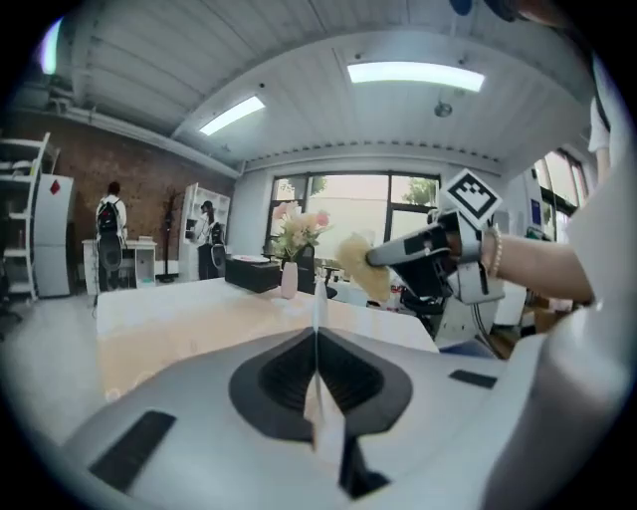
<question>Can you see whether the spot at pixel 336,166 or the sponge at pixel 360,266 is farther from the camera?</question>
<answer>The spot at pixel 336,166</answer>
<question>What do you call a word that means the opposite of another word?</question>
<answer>It is called an antonym.</answer>
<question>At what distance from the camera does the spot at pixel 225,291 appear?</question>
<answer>Around 0.47m</answer>
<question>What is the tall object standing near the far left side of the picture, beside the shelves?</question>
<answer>It looks like a pale refrigerator with a red diamond on its door.</answer>
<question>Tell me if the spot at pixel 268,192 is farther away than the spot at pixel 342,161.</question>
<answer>Yes</answer>
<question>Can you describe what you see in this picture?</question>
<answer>A wide-angle view shows a gripper over a light table with a flower vase and a black box, while an arm on the right works another gripper holding something yellowish, and two people stand near a brick wall in the background.</answer>
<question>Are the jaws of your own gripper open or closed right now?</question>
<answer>My gripper looks closed, with its jaws meeting in the middle.</answer>
